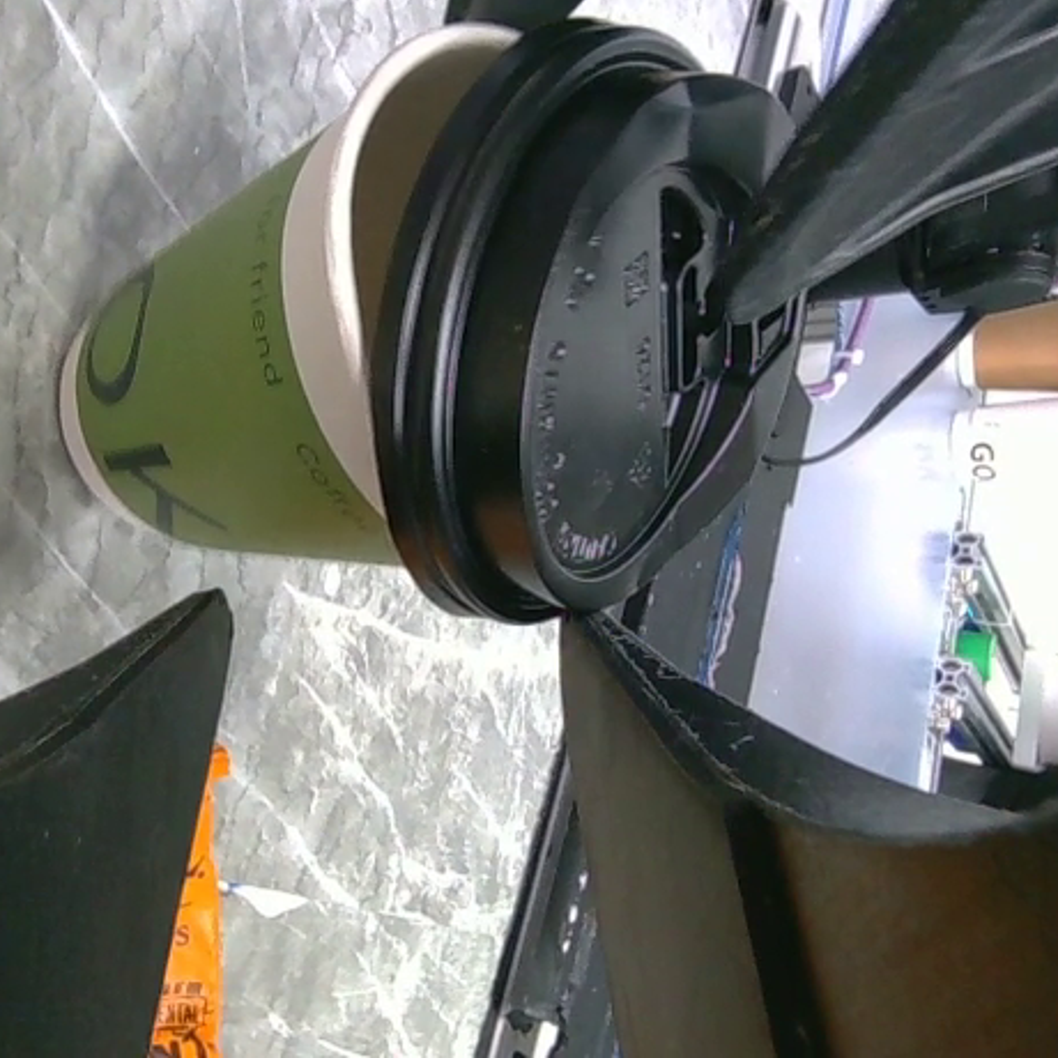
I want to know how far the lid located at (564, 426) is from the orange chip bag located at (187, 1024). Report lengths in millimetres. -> 176
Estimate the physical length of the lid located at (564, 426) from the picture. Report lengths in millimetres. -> 80
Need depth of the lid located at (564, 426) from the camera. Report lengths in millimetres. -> 117
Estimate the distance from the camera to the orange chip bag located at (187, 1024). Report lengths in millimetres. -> 209
